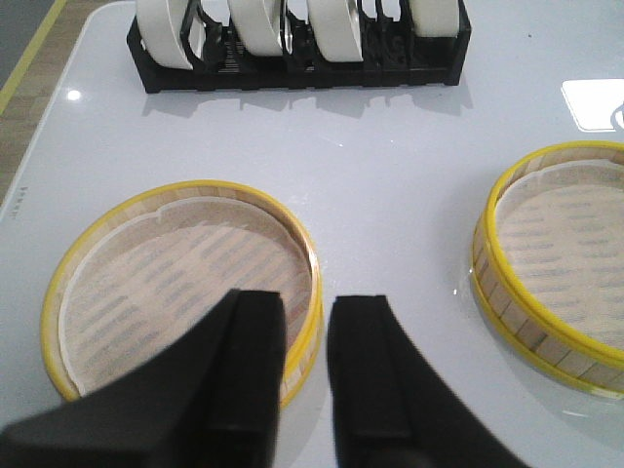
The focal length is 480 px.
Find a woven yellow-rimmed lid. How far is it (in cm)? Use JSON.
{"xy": [549, 241], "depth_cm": 43.3}
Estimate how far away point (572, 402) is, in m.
0.379
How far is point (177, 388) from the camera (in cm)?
7.4
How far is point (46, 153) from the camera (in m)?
0.567
